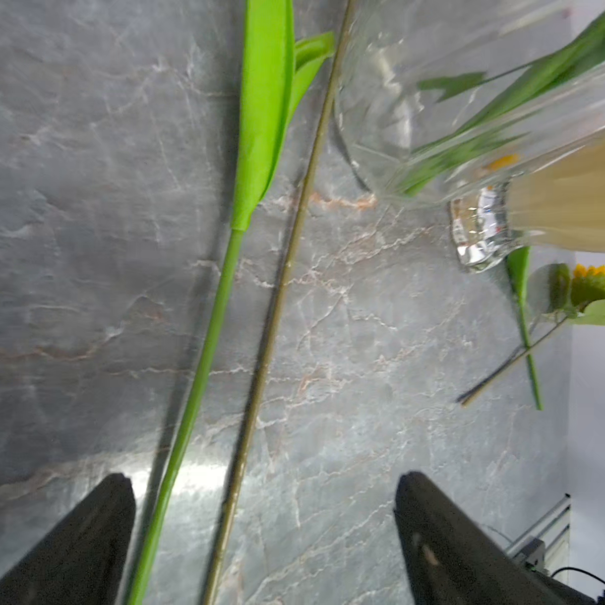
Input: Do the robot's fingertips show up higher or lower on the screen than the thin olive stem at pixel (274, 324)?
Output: lower
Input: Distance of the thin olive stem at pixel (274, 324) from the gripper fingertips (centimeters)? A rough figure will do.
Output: 7
